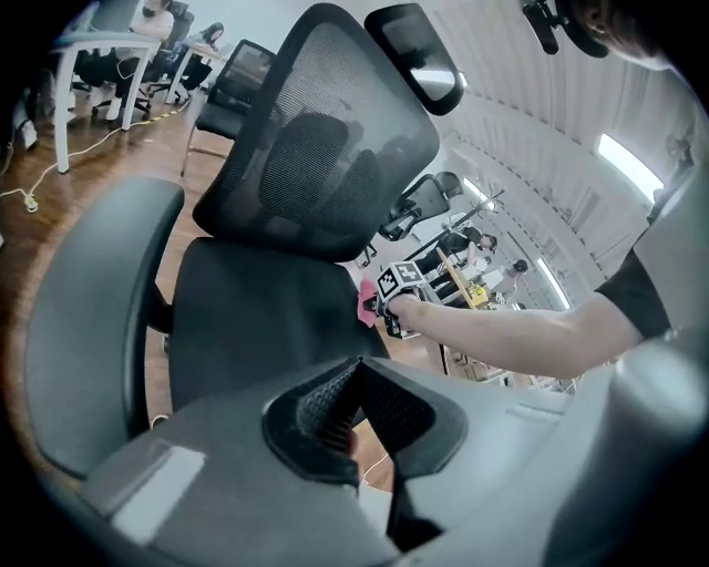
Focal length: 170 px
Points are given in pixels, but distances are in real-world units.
Question: Distance, point (414, 186) to point (317, 171)? A rough figure will do. Write numbers in words.
Answer: one hundred twenty-five centimetres

Question: Tell me whether point (208, 253) is closer to the camera than point (483, 270). True or false?
Answer: true

Question: How much distance separates the camera from point (317, 171)? A rough figure will do. Write numbers in words.
Answer: thirty-one centimetres

Question: Point (218, 297) vs point (409, 199): is the first one nearer the camera? True or false?
Answer: true

Question: Which is the closer of the two, point (480, 207) or point (414, 186)?
Answer: point (414, 186)

Question: How far is point (480, 207) away from point (218, 297)? A rough figure will do. Write numbers in words.
Answer: two hundred nineteen centimetres

Question: Using depth, how far is point (483, 270) from point (208, 253)? A rough figure will do. Write numbers in words.
Answer: two hundred nine centimetres

